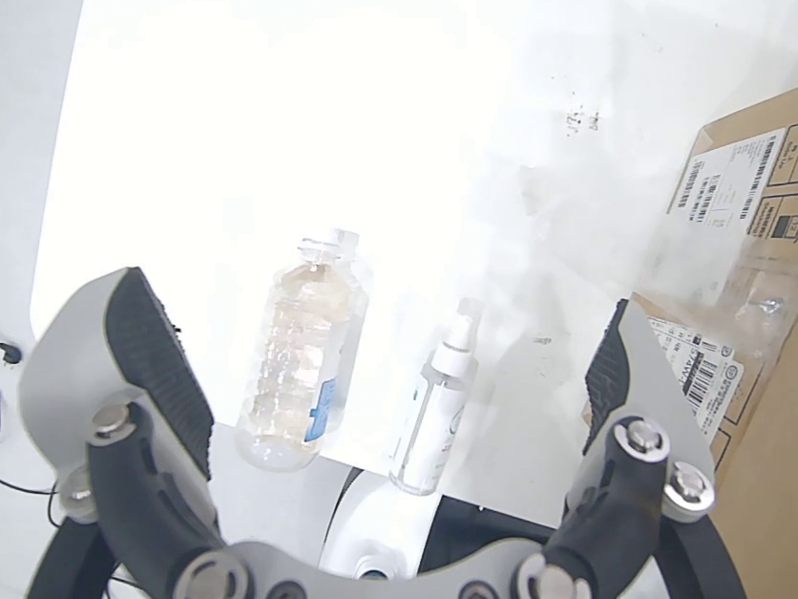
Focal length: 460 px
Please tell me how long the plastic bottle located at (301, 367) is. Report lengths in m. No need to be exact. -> About 0.18 meters.
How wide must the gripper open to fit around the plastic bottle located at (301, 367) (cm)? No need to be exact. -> About 7 centimeters.
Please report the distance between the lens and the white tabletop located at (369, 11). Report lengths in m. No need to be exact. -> About 0.34 meters.
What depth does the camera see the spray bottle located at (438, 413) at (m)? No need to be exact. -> About 0.33 meters.
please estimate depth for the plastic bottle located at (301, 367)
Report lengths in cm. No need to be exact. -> About 38 centimeters.
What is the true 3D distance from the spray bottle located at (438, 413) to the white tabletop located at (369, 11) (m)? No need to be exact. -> About 0.30 meters.
